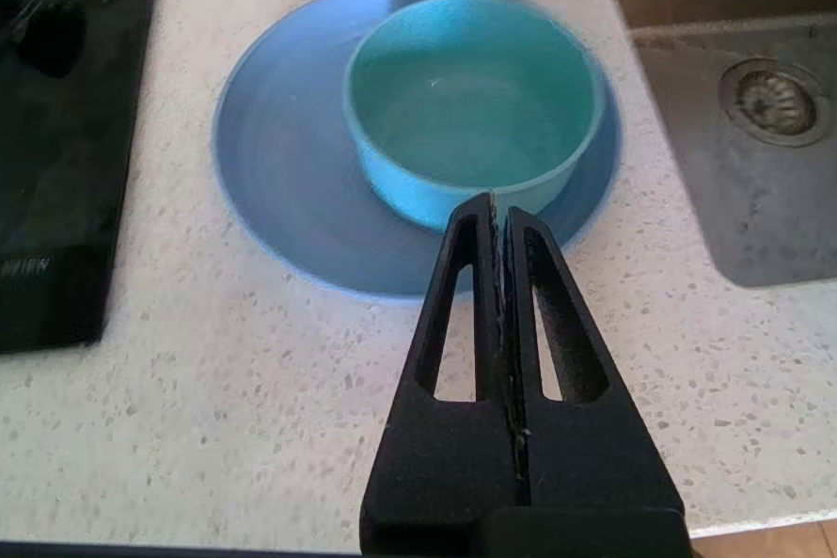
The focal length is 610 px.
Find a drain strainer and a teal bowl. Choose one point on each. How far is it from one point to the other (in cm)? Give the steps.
Drain strainer: pixel (767, 88), depth: about 64.5 cm
Teal bowl: pixel (475, 93), depth: about 32.8 cm
Difference across the image: about 34.4 cm
Depth difference = 64.5 - 32.8 = 31.7 cm
Distance = sqrt(difference across the image^2 + depth difference^2) = sqrt(34.4^2 + 31.7^2) = 46.8 cm
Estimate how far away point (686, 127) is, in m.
0.626
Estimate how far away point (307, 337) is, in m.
0.278
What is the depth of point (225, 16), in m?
0.383
